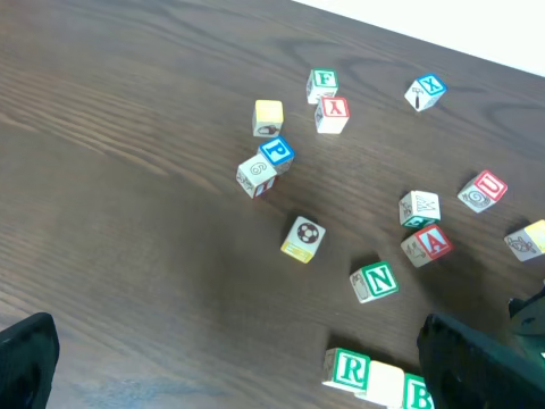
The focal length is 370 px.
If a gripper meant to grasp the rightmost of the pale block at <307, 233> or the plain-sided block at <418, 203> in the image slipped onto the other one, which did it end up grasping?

The pale block

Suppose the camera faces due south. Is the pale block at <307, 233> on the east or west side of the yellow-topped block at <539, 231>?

East

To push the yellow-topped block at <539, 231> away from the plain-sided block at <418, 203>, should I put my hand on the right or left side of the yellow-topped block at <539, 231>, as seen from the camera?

Left

